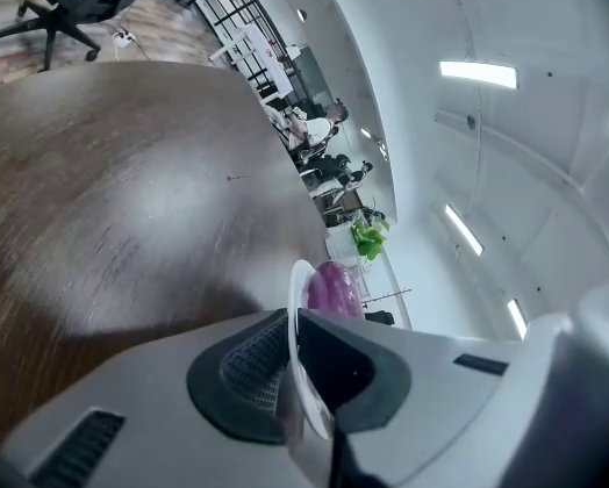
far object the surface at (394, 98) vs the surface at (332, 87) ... surface at (332, 87)
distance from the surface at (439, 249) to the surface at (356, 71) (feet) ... 16
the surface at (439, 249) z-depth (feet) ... 13
